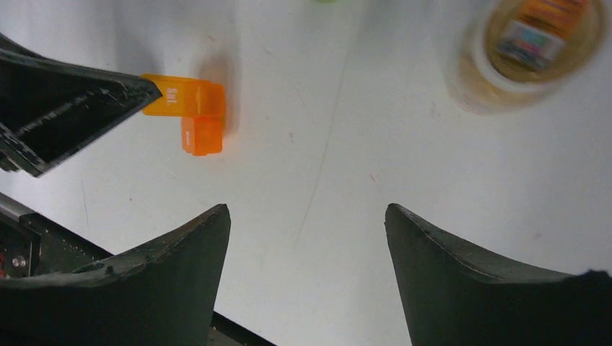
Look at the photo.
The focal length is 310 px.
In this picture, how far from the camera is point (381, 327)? 24.2 centimeters.
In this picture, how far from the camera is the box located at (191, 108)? 23.9 centimeters.
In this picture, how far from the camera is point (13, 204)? 39.0 centimeters.
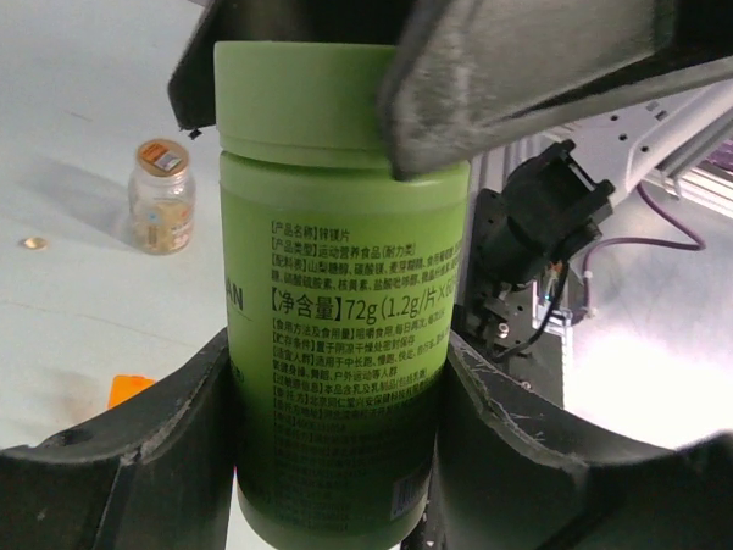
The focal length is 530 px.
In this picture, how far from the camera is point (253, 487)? 11.5 centimeters.
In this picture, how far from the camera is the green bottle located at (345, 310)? 9.5 centimeters.
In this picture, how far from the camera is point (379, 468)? 10.8 centimeters.
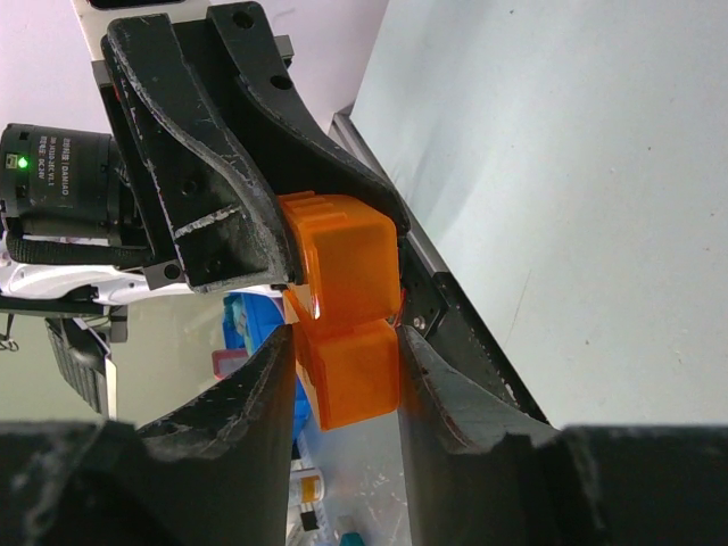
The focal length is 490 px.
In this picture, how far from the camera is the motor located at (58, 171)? 22.8 centimeters.
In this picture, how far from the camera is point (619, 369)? 32.8 centimeters.
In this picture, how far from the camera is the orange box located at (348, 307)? 11.9 centimeters.
